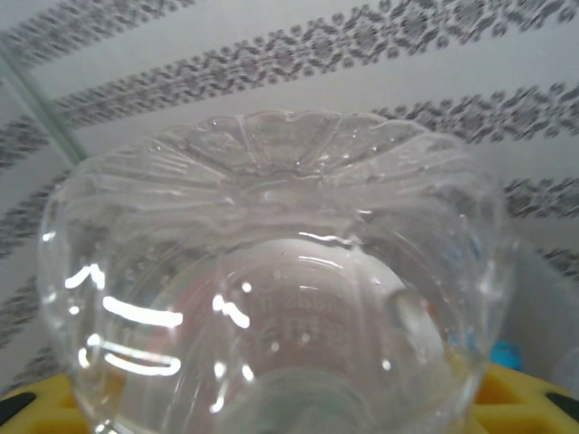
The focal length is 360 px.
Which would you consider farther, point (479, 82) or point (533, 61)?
point (479, 82)

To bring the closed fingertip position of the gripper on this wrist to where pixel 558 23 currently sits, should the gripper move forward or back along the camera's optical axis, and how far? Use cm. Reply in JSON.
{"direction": "forward", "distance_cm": 28.5}

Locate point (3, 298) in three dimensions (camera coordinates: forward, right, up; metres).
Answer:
(0.704, -0.573, -0.156)

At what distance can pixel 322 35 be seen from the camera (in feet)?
1.560

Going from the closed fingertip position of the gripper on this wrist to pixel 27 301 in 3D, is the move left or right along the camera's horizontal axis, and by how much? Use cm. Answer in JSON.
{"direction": "left", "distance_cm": 55.4}

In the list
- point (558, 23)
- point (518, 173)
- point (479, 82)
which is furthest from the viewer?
point (518, 173)

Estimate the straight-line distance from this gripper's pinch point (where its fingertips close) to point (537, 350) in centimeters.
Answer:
36.0

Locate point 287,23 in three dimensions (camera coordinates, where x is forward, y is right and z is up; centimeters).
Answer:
(48.2, -0.3, 26.9)

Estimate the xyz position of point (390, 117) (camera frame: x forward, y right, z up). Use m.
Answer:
(0.514, 0.146, 0.149)

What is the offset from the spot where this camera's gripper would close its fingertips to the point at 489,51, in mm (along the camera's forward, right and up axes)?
(324, 236, 235)

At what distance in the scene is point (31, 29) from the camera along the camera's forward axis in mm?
648

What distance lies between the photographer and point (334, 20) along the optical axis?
458 mm

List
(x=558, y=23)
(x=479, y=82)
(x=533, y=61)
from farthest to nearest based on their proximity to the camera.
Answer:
(x=479, y=82) > (x=533, y=61) > (x=558, y=23)

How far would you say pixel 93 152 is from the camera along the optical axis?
2.683 feet

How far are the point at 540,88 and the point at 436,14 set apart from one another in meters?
0.152

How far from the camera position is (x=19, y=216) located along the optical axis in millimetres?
729

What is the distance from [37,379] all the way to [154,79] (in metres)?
0.678

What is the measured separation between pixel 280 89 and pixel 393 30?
18.4cm

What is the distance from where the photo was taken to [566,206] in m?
0.499

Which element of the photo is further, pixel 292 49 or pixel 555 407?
pixel 292 49

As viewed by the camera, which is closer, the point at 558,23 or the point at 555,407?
the point at 555,407

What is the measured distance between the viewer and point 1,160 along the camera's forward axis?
27.61 inches

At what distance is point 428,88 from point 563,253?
1.119ft

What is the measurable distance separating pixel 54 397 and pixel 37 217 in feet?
2.820

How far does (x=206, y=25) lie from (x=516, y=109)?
44.3cm

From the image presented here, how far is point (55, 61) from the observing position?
2.228 feet

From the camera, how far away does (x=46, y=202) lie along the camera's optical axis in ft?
2.541
